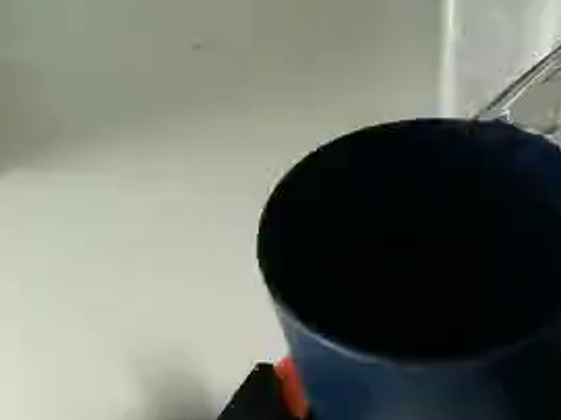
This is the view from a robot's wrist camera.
Checking: how far is point x=69, y=280 from my camera right now in mm? Answer in JSON. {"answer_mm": 580}
which is deeper point x=205, y=238 or point x=315, y=102
Answer in JSON. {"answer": "point x=205, y=238"}
Tell me the distance from the camera to point x=46, y=176. Report lengths in mm. Answer in JSON. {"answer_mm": 520}
which is deeper point x=340, y=390 or point x=160, y=94
Answer in JSON. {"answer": "point x=160, y=94"}
How far back from the lens is point x=220, y=346 in mm? Answer in JSON. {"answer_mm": 639}
I want to know how far point x=69, y=280 is from point x=160, y=94. Report lengths in mm. Answer in JSON. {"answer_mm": 224}
